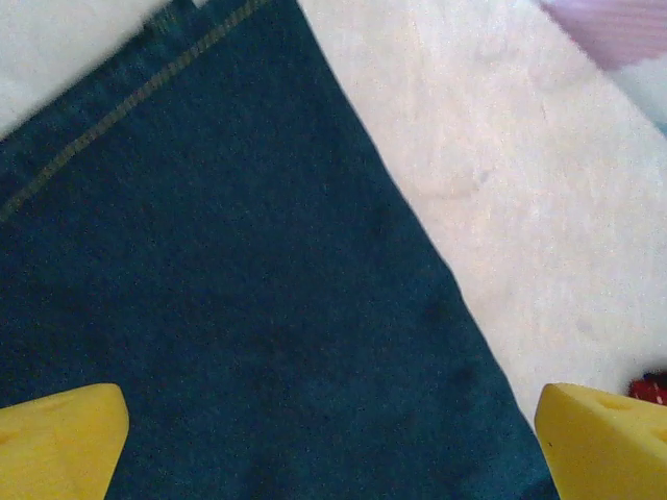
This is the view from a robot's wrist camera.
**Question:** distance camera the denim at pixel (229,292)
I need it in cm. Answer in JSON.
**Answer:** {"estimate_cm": 18.5}

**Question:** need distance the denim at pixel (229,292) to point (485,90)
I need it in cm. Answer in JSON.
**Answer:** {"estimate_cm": 19.5}

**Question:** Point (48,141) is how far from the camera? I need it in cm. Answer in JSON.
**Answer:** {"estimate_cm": 14.8}

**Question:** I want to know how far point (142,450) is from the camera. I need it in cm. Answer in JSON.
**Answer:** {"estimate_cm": 17.2}

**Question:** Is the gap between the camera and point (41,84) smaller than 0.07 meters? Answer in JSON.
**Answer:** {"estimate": false}

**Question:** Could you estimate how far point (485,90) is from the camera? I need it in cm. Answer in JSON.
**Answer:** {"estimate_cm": 25.0}

